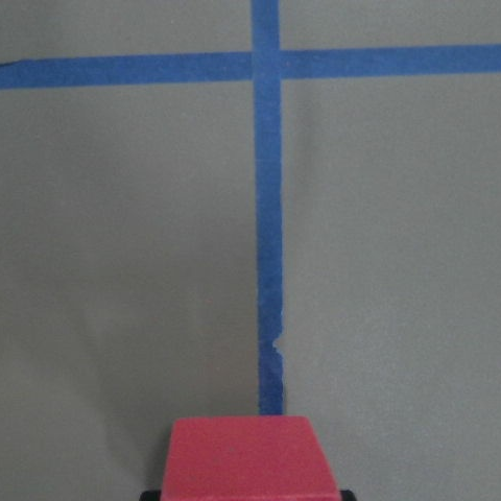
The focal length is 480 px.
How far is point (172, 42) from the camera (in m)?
0.174
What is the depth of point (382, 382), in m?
0.195
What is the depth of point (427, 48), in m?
0.176
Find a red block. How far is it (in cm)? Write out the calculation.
Position in the image: (258, 458)
Endpoints: (168, 458), (325, 458)
Size in the image = 325 − 168 = 157 px
Actual size ≈ 4.8 cm
Distance from the camera = focal length × actual size / size in the image = 480 × 4.8 / 157 = 14.7 cm
